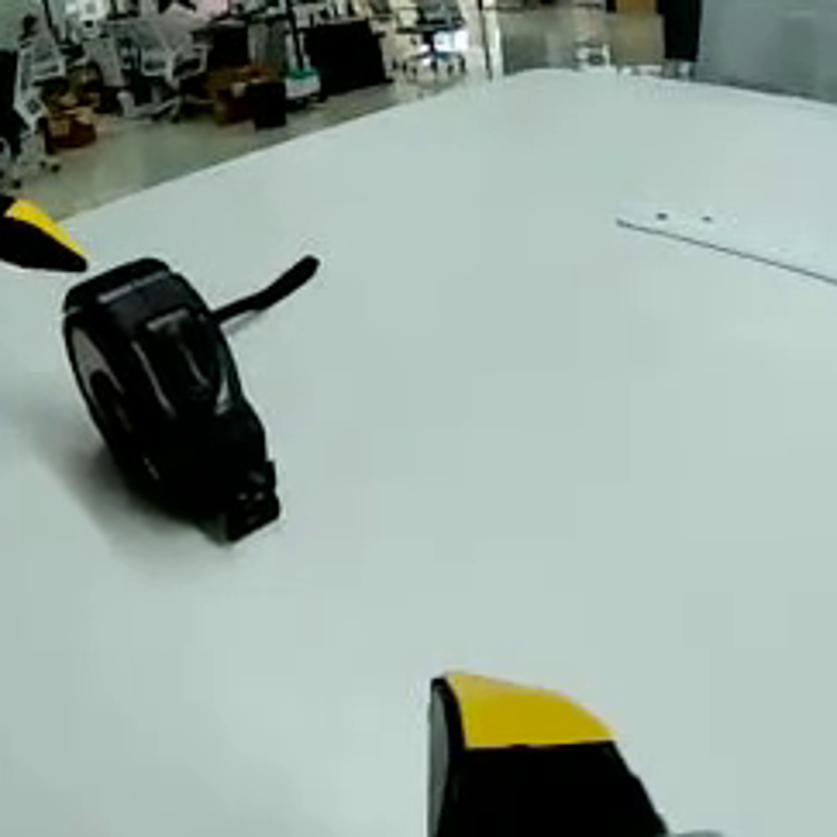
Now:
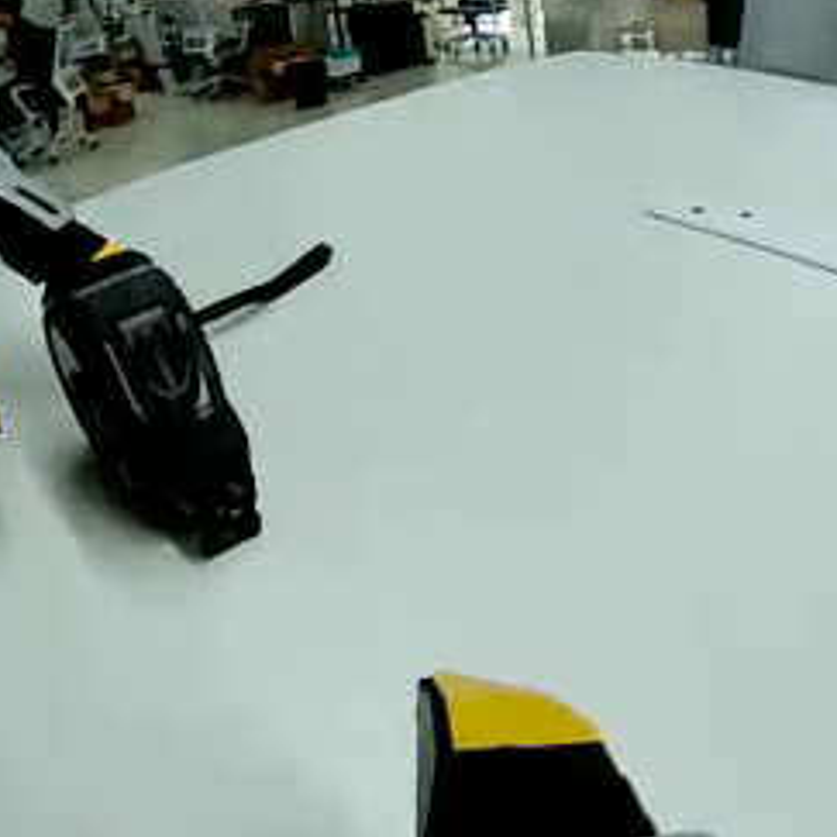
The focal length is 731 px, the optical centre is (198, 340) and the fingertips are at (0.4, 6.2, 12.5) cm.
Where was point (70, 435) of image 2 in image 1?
[86, 433]
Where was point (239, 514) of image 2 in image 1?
[261, 499]
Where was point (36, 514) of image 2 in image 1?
[59, 510]
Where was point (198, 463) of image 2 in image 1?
[216, 453]
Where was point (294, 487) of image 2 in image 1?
[302, 486]
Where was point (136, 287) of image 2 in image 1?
[155, 292]
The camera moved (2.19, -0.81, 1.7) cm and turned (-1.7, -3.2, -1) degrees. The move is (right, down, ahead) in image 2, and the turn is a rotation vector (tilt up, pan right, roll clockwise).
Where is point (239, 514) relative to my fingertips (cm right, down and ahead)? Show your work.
Same point in image 1: (261, 499)
Lens distortion: small
Corrected for the turn = (261, 499) rotated by (1.7, 3.2, 1) degrees = (299, 479)
Shift in x = 299 - 239 = 60 px
Pixels from centre = 299 - 198 = 101 px
Depth = (focal length * move right - pixels from centre * move ahead) / shift = (731 * 2.19 - 101 * 1.7) / 60 = (1600.89 - 171.7) / 60 = 1429.19 / 60 = 23.8 cm
Right of the camera = (x - centre x) * depth / focal length = (239 - 198) * 23.8 / 731 = 1.3 cm
Down from the camera = (y - centre y) * depth / focal length = (514 - 340) * 23.8 / 731 = 5.7 cm
Offset = (right, down, depth) - fingertips = (1.3, 5.7, 23.8) - (0.4, 6.2, 12.5) = (0.9, -0.5, 11.3) cm
Is that point where the fingertips would close? no
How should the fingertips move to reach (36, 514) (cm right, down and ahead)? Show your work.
Same point in image 1: (59, 510)
Lens distortion: small
Corrected for the turn = (59, 510) rotated by (1.7, 3.2, 1) degrees = (99, 484)
Shift in x = 99 - 36 = 63 px
Pixels from centre = 99 - 198 = -99 px
Depth = (focal length * move right - pixels from centre * move ahead) / shift = (731 * 2.19 - (-99) * 1.7) / 63 = (1600.89 - (-168.3)) / 63 = 1769.19 / 63 = 28.1 cm
Right of the camera ~ -6.5 cm
Down from the camera ~ 7.0 cm
Offset = (right, down, depth) - fingertips = (-6.5, 7.0, 28.1) - (0.4, 6.2, 12.5) = (-6.9, 0.8, 15.6) cm
Is that point where the fingertips would close? no
